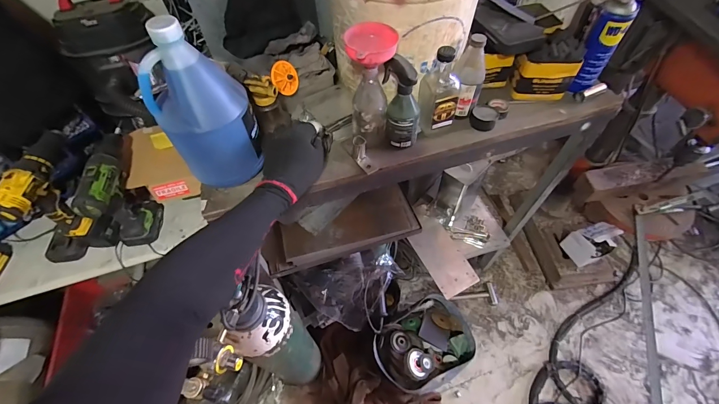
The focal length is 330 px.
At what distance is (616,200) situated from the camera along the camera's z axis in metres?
1.222

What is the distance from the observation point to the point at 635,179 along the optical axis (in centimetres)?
115.7

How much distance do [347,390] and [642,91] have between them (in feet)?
4.784

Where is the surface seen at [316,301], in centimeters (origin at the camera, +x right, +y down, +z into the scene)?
(-13.4, 31.0, 102.2)

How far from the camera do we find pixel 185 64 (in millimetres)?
465

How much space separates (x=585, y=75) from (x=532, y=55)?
14.1 cm

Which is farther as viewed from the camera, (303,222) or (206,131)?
(303,222)

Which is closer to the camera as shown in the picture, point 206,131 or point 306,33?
point 206,131

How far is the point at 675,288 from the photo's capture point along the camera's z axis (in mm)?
1544

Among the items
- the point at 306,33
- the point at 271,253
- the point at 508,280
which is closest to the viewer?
the point at 306,33

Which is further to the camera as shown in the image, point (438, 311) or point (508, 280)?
point (508, 280)

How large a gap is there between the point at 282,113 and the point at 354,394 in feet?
3.543

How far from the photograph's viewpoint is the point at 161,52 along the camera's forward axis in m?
0.449

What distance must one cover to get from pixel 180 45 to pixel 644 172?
4.811 feet

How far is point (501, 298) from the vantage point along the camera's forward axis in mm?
1541

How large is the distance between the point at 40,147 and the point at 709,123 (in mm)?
1704

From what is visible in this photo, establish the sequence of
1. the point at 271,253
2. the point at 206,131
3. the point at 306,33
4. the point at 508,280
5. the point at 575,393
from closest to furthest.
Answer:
the point at 206,131, the point at 306,33, the point at 271,253, the point at 575,393, the point at 508,280

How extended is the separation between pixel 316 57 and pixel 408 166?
30.3cm

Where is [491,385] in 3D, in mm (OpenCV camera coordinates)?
(542, 753, 1351)

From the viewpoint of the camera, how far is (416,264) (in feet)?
3.952

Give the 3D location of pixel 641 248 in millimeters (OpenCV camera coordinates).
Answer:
(957, 158, 1118)

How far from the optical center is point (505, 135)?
0.695 meters

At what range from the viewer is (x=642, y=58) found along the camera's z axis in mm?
1071
